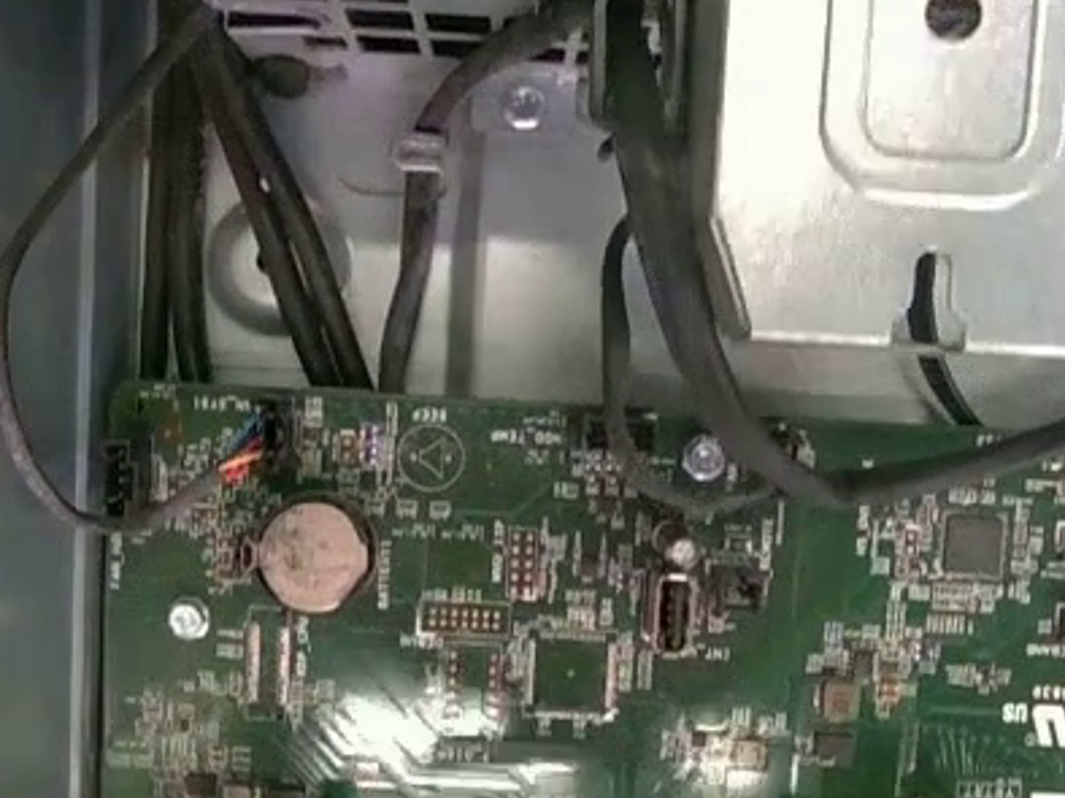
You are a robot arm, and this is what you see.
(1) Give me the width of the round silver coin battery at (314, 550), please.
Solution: 0.8 in
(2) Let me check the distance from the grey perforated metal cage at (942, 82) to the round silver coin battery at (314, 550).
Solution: 5.1 in
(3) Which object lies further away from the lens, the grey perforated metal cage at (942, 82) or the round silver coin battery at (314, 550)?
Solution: The round silver coin battery
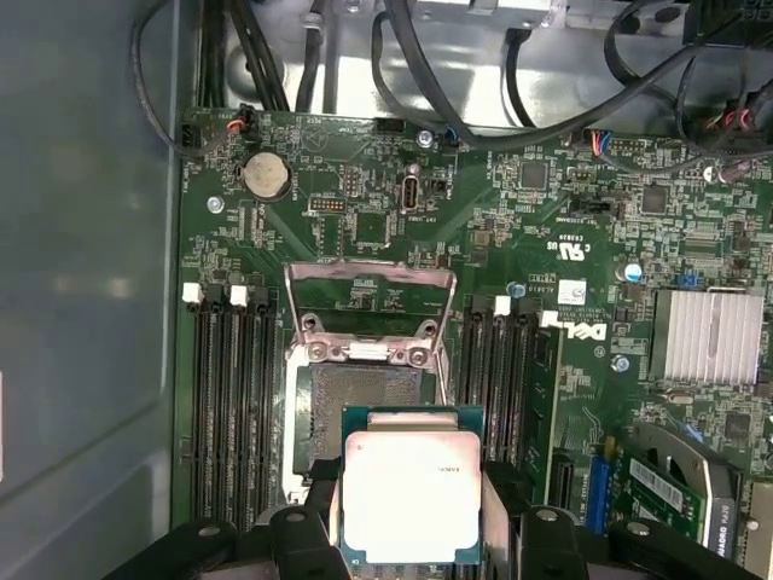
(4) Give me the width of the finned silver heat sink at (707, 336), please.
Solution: 1.7 in
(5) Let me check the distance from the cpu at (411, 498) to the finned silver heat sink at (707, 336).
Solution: 6.5 in
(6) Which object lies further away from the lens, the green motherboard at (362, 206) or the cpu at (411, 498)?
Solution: The green motherboard
